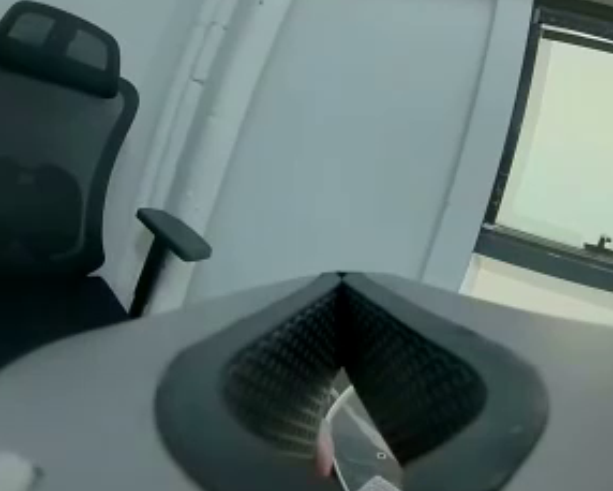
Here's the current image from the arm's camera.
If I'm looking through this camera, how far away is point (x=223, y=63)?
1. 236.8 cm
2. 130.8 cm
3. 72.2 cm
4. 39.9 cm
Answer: 3.
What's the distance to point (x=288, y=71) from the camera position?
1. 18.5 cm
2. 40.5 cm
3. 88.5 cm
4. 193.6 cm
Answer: 3.
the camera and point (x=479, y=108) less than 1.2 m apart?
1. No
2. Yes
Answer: 2.
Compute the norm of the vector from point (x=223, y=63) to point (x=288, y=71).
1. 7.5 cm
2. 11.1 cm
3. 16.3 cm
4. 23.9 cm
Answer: 4.
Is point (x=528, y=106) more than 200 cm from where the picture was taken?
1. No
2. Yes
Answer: 1.
